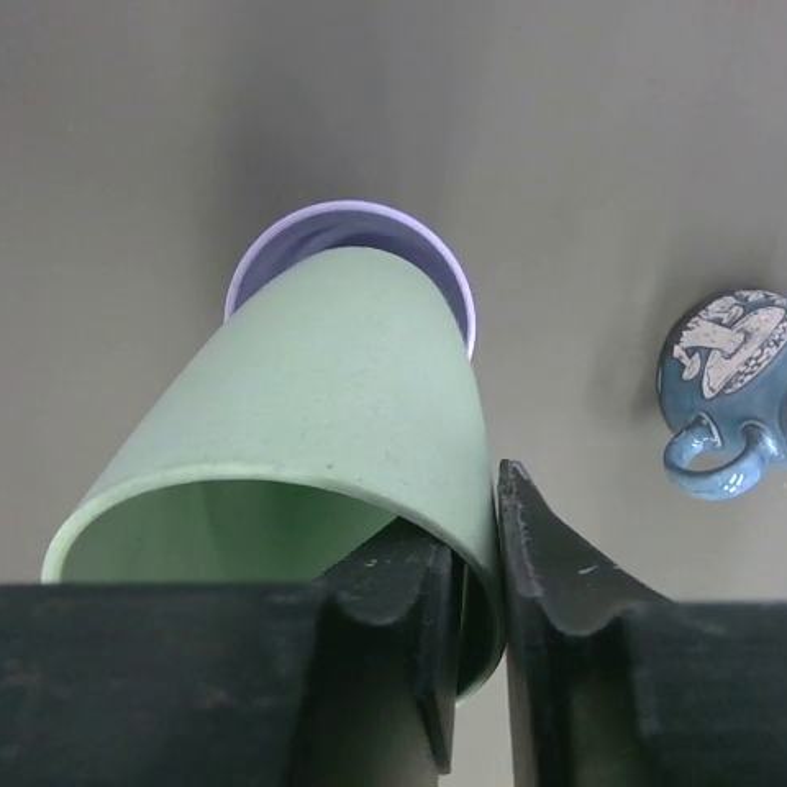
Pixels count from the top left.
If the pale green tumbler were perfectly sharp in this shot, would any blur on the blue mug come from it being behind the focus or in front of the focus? Behind the focus
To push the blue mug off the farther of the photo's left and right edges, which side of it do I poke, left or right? Right
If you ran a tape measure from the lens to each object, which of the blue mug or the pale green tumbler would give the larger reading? The blue mug
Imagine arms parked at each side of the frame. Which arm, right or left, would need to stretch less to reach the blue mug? Right
